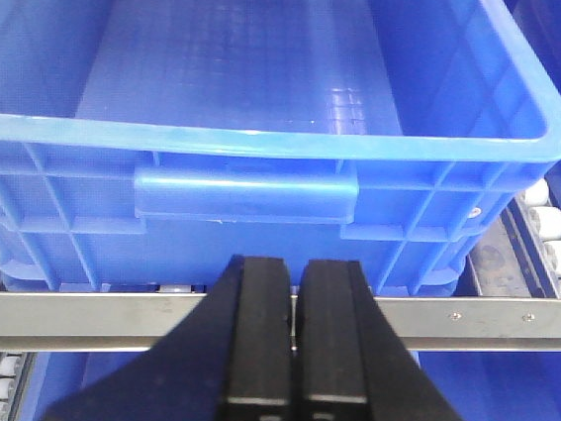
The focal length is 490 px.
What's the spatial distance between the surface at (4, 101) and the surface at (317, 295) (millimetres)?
around 277 mm

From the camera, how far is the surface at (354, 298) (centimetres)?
around 10.5 cm

